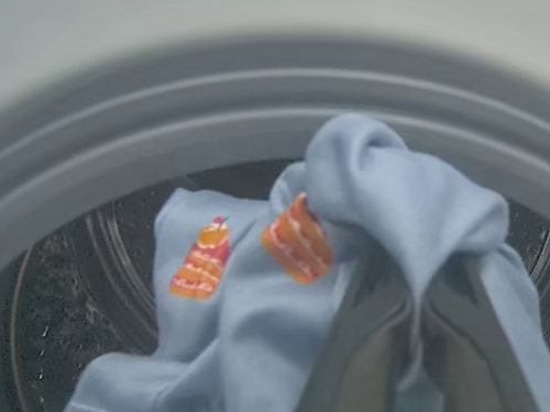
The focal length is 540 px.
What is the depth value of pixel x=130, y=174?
17.1 cm
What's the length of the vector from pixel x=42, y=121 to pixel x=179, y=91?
3.8 cm
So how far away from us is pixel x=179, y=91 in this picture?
15.7 cm
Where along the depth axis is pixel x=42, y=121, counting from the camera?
16.6 cm
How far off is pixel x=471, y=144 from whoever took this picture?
14.9 cm
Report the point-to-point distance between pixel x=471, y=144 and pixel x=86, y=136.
10.7 cm
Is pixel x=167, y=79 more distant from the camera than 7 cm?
yep
